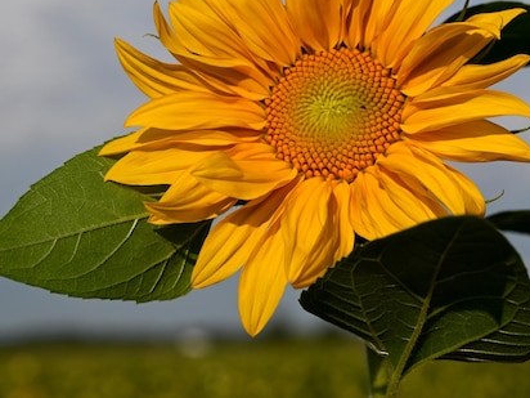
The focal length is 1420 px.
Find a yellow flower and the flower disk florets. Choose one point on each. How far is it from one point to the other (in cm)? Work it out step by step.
Yellow flower: at (318, 99), depth ≈ 52.7 cm
Flower disk florets: at (333, 113), depth ≈ 52.9 cm
Difference across the image ≈ 0.8 cm
Depth difference = 52.9 − 52.7 = 0.2 cm
Total distance = √(difference across the image² + depth difference²) = √(0.8² + 0.2²) = 0.8 cm
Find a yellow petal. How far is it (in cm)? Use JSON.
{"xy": [179, 139], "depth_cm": 51.4}
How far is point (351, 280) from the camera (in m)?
0.475
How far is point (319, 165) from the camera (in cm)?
51.8
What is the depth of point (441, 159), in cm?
50.3
